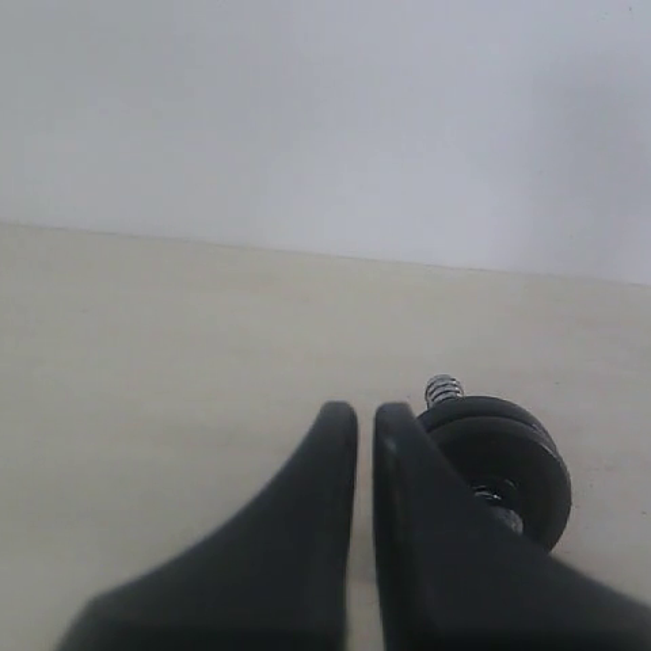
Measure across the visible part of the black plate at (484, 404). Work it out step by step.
True size ≈ 9.7 cm
Opposite edges: (429, 383), (569, 516)
Size in the image = √((569 - 429)² + (516 - 383)²) = 193 px
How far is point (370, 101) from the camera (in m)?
0.590
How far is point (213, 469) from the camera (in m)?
0.378
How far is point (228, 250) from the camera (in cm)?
65.8
